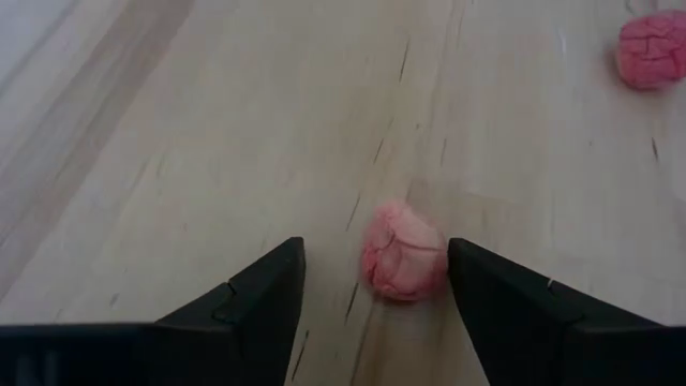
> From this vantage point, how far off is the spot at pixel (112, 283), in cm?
10.4 cm.
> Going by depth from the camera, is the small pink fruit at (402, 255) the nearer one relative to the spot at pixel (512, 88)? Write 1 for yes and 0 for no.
1
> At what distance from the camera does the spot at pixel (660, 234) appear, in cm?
11.6 cm.
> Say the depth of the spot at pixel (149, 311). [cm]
10.1 cm.
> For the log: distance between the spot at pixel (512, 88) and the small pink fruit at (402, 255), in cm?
8.7 cm.
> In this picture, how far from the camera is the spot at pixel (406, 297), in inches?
4.0 in.
